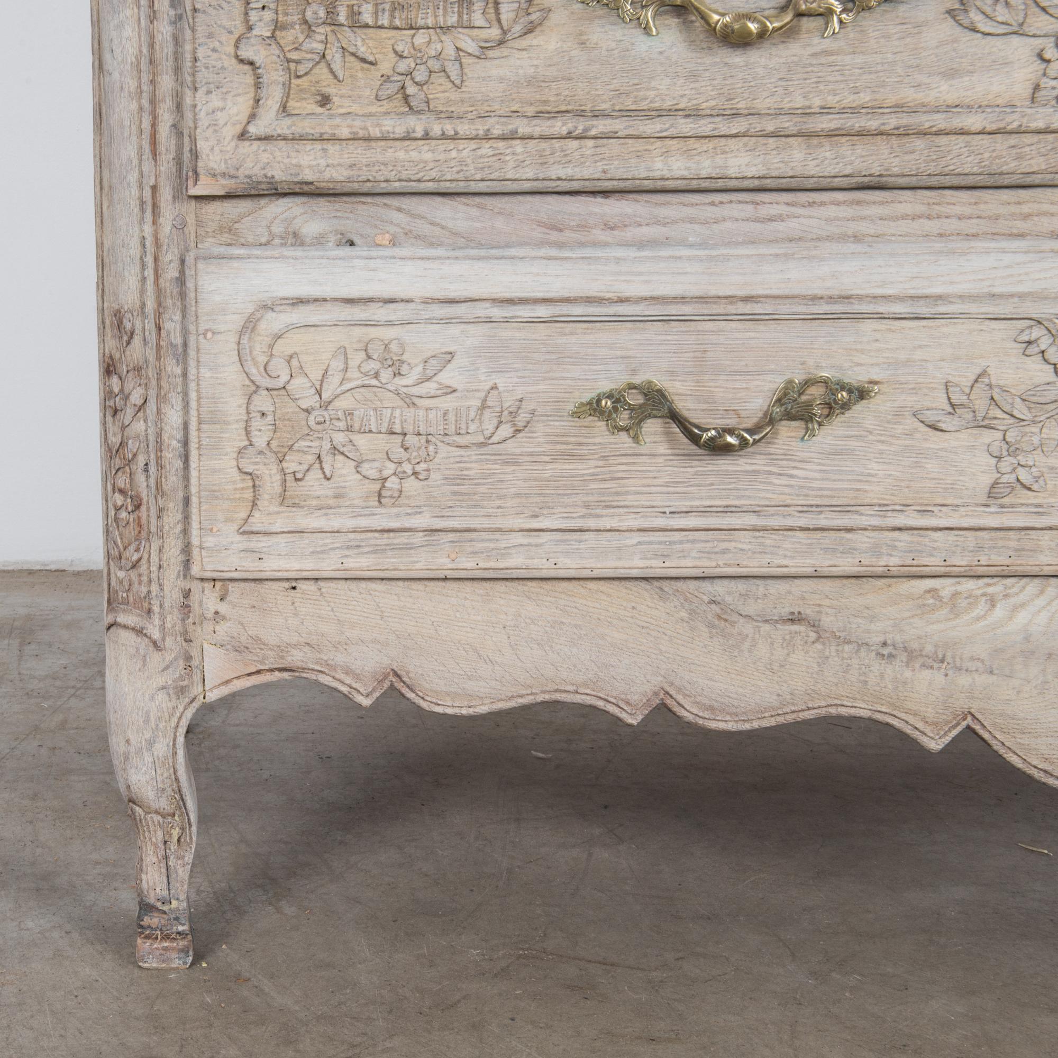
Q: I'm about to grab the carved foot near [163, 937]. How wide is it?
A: approximately 33 millimeters
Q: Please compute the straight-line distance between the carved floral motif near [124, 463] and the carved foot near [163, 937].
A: approximately 275 millimeters
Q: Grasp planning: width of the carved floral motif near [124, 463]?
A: approximately 21 millimeters
